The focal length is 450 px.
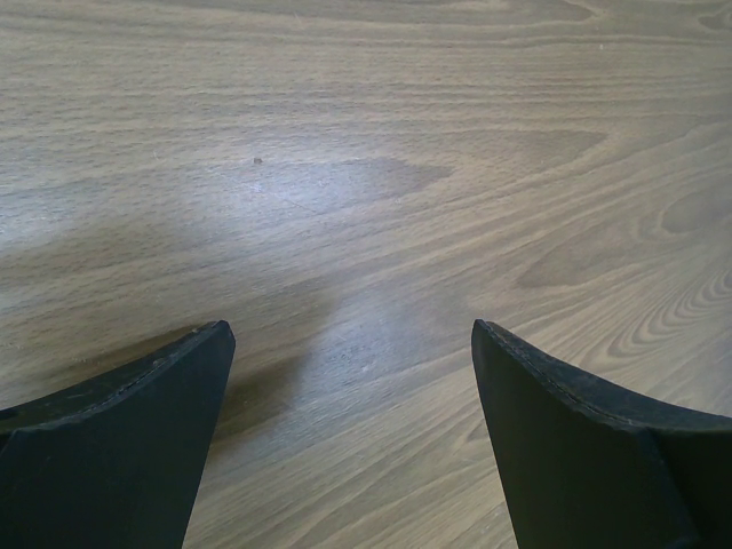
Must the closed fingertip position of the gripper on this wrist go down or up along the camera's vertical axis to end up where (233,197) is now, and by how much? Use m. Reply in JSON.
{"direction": "up", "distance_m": 0.045}

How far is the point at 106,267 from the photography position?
13.6cm

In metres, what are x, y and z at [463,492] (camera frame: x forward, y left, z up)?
(0.219, -0.047, -0.104)

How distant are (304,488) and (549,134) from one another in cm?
21.7

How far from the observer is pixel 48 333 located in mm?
129

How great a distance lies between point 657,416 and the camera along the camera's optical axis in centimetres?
6.8

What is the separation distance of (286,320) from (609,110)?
9.56 inches

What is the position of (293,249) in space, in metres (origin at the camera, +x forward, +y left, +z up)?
(0.168, 0.028, 0.012)

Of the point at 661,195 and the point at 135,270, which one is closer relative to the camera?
the point at 135,270

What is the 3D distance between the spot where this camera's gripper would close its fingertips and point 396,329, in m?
0.049

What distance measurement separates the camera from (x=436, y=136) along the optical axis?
203 millimetres

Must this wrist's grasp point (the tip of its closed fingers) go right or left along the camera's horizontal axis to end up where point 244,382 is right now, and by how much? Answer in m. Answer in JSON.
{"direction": "left", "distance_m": 0.039}

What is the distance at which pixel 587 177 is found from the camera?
0.266m

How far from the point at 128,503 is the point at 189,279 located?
0.078 metres

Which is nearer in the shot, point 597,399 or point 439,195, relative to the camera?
point 597,399

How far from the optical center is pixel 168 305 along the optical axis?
0.146m

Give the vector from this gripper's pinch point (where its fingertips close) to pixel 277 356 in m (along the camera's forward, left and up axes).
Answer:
(0.017, 0.028, -0.012)

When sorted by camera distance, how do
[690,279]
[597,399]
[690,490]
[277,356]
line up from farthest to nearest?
1. [690,279]
2. [277,356]
3. [597,399]
4. [690,490]

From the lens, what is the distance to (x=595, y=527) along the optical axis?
74mm

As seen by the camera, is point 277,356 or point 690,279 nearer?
point 277,356

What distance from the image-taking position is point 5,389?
0.406 ft

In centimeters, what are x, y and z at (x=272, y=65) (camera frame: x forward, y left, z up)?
(16.2, 3.5, 7.8)

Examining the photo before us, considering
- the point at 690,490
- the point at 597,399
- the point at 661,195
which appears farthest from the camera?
the point at 661,195

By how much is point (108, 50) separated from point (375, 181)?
101mm

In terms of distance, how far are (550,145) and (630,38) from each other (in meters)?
0.115

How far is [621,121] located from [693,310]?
0.167 meters

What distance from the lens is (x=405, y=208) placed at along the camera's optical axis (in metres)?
0.195
